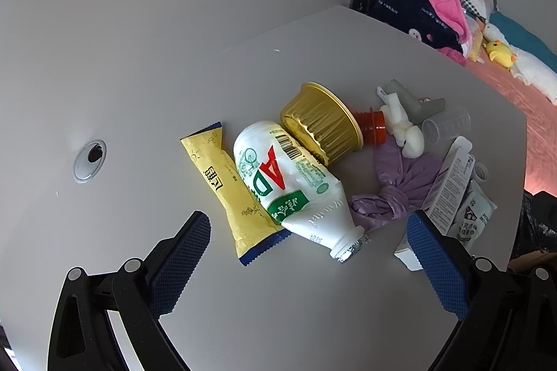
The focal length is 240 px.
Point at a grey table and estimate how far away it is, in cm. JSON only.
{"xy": [269, 314], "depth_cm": 15.4}
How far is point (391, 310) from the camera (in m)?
0.160
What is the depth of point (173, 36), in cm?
26.3
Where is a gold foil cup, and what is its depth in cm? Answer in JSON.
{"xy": [320, 125], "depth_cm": 18.9}
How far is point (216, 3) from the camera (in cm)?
28.0
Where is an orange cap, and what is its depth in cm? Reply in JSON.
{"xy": [373, 128], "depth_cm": 22.3}
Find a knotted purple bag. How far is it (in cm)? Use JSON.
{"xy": [394, 183], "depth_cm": 21.2}
